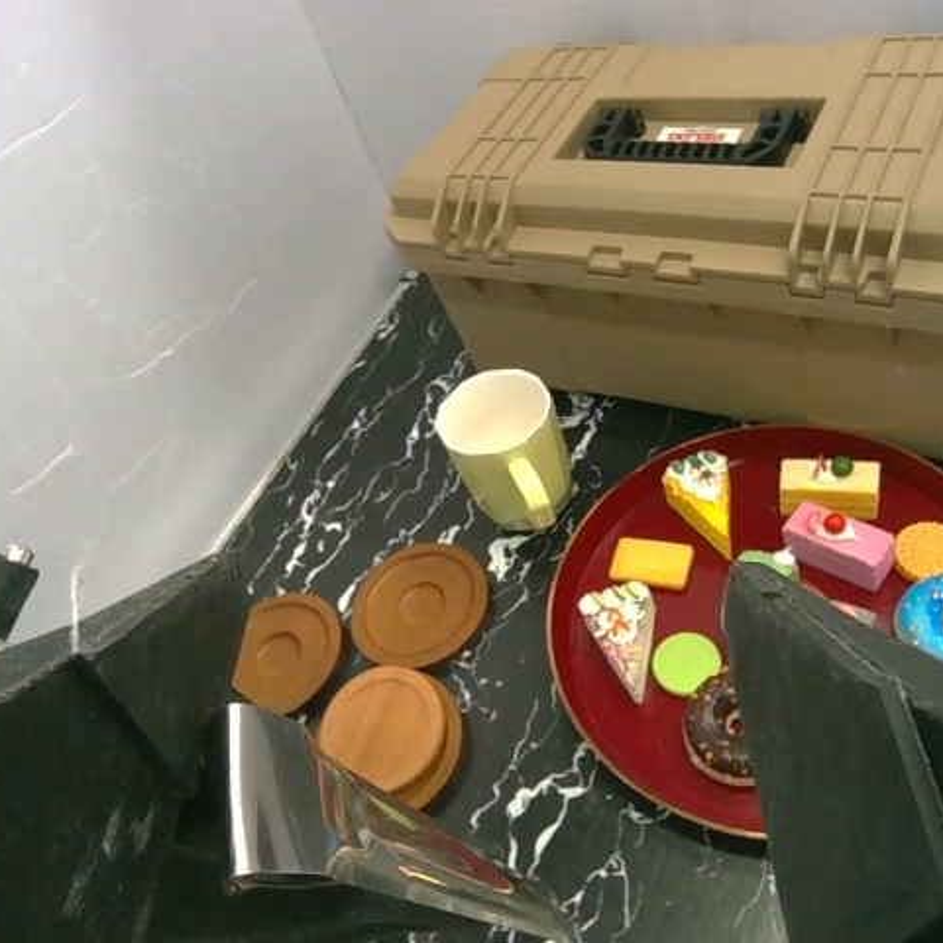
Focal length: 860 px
**Is the chocolate doughnut at pixel (x=712, y=727) to the left of the tool center point of the end effector? True or false?**
false

**Assuming the fingertips can cover 700 millimeters in a straight line, is the tan plastic case at pixel (x=782, y=293) too far for them to reach? True or false?**
false

**The chocolate doughnut at pixel (x=712, y=727) won't move. To reach it, does the tan plastic case at pixel (x=782, y=293) go up or down in the image?**
down

**The thin handle at pixel (x=521, y=470) is fixed in place; which horizontal direction should the chocolate doughnut at pixel (x=712, y=727) be shifted to reach it?**
left

**Direction in the image for moving the tan plastic case at pixel (x=782, y=293) to the thin handle at pixel (x=521, y=470)? Answer up or down.**
down

